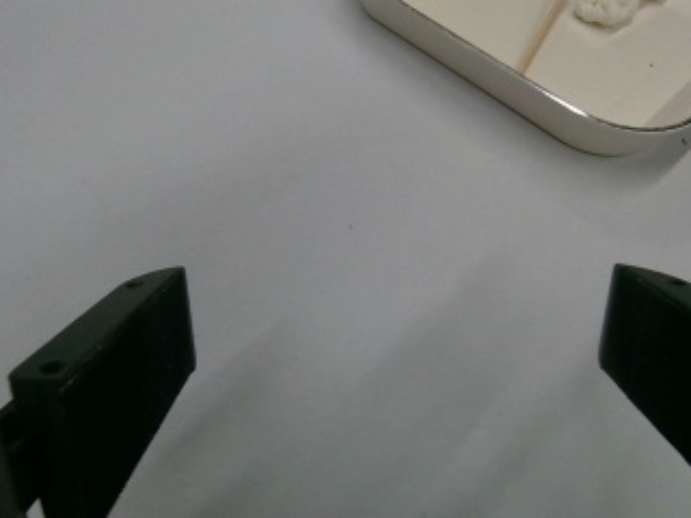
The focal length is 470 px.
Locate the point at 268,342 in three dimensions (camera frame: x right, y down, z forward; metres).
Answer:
(-0.020, 0.022, 0.125)

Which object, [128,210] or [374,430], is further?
[128,210]

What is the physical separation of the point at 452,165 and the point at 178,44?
0.119 m

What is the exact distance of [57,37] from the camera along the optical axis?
186 millimetres

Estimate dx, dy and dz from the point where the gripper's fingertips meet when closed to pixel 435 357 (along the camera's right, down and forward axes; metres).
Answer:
(0.014, 0.019, 0.011)

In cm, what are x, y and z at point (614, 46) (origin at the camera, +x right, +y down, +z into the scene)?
(11.2, -8.8, 19.2)

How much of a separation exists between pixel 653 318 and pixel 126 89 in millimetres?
178

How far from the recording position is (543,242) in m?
0.145

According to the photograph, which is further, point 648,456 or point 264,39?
point 264,39

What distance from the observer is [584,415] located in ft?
0.389

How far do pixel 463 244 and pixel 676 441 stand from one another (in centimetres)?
7.8

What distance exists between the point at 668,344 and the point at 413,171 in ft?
0.317

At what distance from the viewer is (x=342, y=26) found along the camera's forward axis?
196 mm

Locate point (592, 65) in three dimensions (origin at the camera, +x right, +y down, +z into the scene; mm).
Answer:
(99, -77, 186)

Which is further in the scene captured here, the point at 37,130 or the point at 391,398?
the point at 37,130

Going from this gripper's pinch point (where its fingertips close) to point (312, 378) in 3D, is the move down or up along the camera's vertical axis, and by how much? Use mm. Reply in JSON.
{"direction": "down", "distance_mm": 23}

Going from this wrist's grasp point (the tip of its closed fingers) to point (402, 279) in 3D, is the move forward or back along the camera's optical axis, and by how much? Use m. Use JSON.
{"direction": "forward", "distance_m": 0.023}

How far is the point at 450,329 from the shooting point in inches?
5.08

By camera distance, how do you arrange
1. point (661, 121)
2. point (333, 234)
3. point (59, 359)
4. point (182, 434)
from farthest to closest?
point (661, 121) → point (333, 234) → point (182, 434) → point (59, 359)

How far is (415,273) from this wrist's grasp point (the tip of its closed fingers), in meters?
0.026

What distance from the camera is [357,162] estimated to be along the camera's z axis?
0.518 ft

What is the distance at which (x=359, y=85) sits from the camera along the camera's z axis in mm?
178

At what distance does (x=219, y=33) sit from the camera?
191 millimetres

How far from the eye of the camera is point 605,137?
149 mm

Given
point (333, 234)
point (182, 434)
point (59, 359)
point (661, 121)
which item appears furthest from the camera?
point (661, 121)

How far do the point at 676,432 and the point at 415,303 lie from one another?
0.069 m
